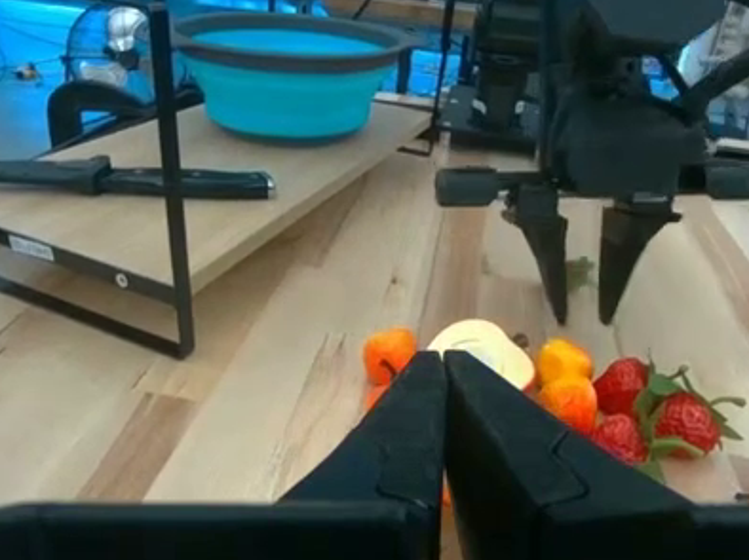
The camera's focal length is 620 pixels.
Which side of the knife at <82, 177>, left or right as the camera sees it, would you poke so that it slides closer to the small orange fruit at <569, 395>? left
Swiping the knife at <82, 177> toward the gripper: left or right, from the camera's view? right
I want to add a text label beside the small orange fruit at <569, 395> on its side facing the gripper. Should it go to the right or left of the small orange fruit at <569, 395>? left
